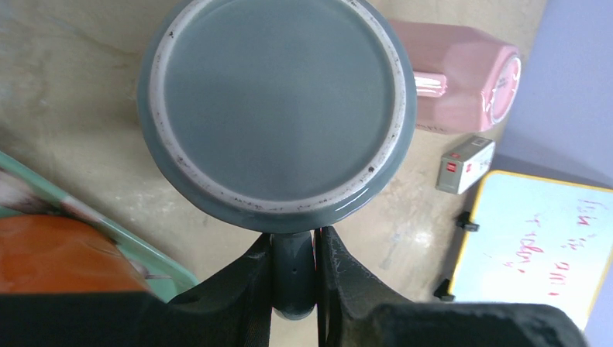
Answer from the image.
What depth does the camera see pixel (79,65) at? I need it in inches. 5.9 inches
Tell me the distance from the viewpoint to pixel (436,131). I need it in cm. 25.3 centimeters
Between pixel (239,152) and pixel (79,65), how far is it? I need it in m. 0.097 meters
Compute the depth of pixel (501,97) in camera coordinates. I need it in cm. 22.2 centimeters
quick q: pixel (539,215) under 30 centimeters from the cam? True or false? false
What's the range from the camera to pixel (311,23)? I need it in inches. 4.6 inches
